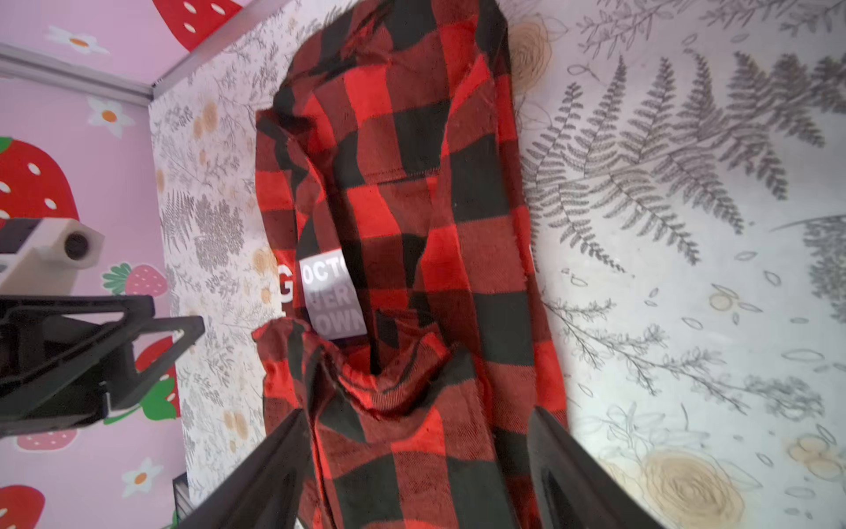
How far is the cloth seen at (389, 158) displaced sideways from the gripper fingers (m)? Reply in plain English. Something like 0.017 metres to the left.
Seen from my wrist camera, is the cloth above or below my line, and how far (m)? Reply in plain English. Roughly 0.052 metres up.
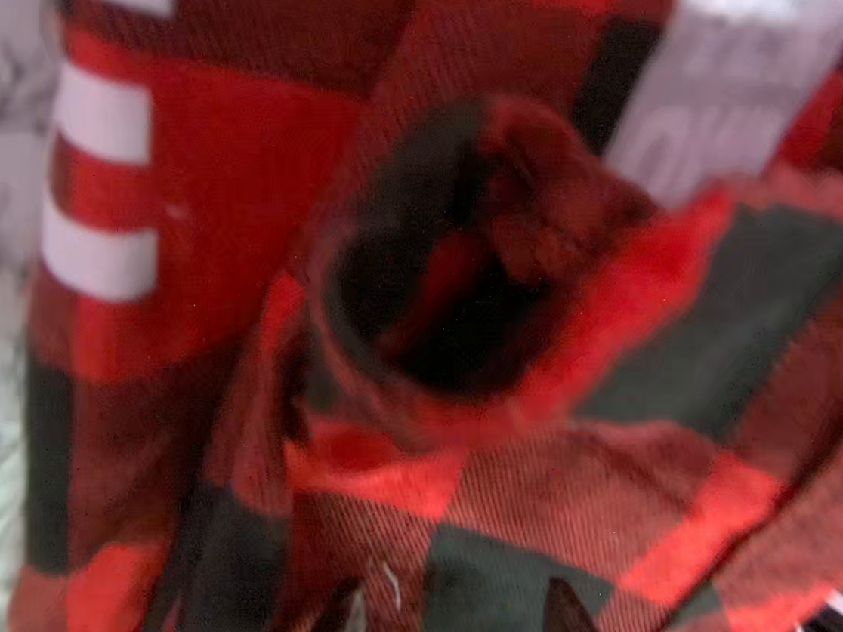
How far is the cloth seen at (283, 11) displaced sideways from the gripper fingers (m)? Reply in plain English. Something like 0.021 metres to the left.
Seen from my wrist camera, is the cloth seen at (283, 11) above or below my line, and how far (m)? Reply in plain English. Roughly 0.090 metres up.
